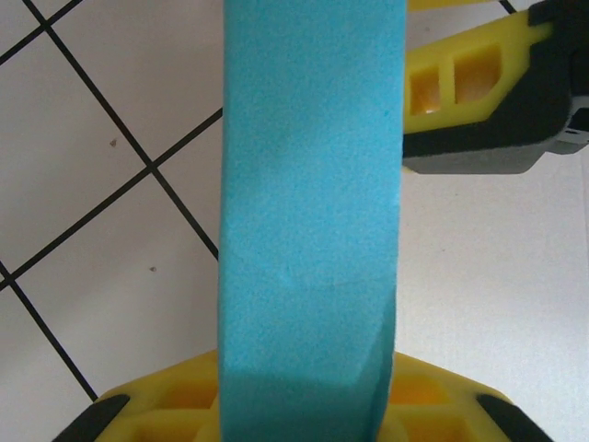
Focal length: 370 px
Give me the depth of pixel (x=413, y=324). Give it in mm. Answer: around 187 millimetres
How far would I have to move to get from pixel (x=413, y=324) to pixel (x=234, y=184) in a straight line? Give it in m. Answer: around 0.160 metres
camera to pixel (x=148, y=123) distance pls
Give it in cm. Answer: around 19.6 centimetres
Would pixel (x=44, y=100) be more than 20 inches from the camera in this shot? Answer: no
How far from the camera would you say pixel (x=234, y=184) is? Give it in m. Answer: around 0.056 metres
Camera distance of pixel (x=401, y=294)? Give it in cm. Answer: around 18.8 centimetres
